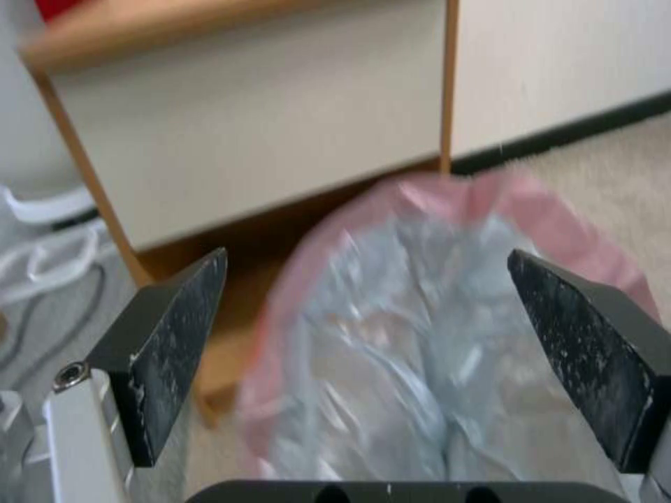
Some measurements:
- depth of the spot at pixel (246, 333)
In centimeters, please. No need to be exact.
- 56 centimeters
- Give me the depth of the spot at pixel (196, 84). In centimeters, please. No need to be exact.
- 31 centimeters
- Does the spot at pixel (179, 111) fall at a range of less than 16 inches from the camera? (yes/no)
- yes
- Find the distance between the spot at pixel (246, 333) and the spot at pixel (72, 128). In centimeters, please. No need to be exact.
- 33 centimeters
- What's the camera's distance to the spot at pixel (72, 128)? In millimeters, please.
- 304 millimeters
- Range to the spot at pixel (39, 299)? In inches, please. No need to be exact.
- 31 inches
